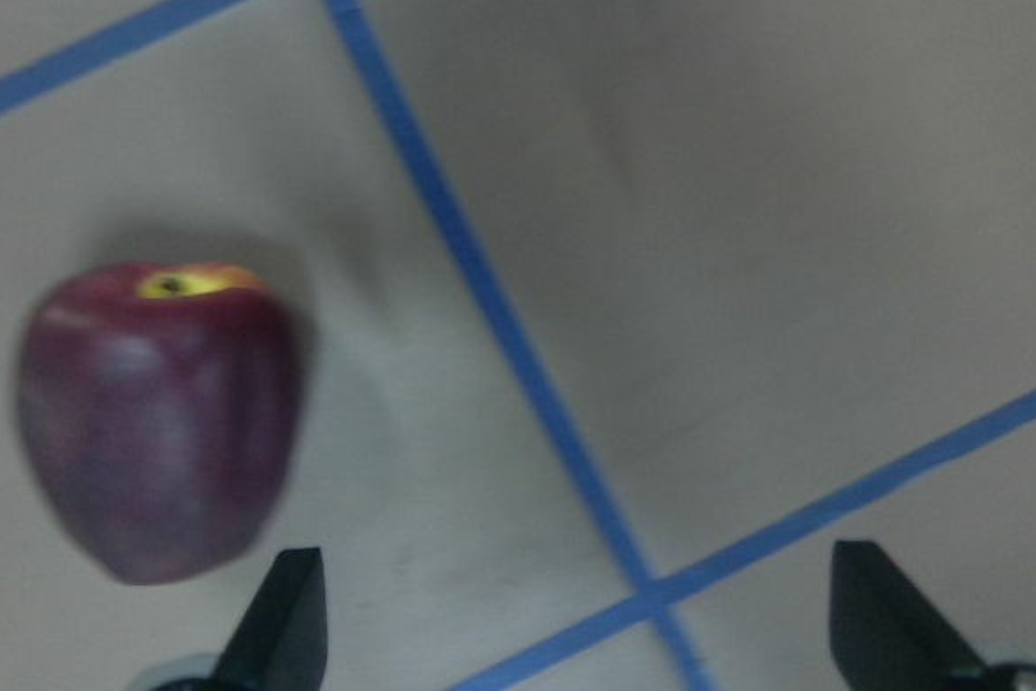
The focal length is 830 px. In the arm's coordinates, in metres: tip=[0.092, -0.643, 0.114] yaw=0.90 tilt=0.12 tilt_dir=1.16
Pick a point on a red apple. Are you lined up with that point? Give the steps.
Red apple: pixel (159, 377)
Where the gripper would land: (508, 410)
Error right in the image: about -0.091 m
Error up in the image: about 0.029 m
Image right, in the arm's axes = (cos(yaw), sin(yaw)) = (cos(0.90), sin(0.90)) = (0.622, 0.783)
Image up, in the arm's axes = (-sin(yaw), cos(yaw)) = (-0.783, 0.622)
Move = error right * image right + error up * image up = -0.091 * (0.622, 0.783) + 0.029 * (-0.783, 0.622) = (-0.079, -0.053) m
Target = tip + move = (0.092, -0.643) + (-0.079, -0.053) = (0.013, -0.696) m
Length of the move = sqrt((-0.079)^2 + (-0.053)^2) = 0.095 m
Lined up (within 0.02 m)? 0.095 >= 0.02, so no
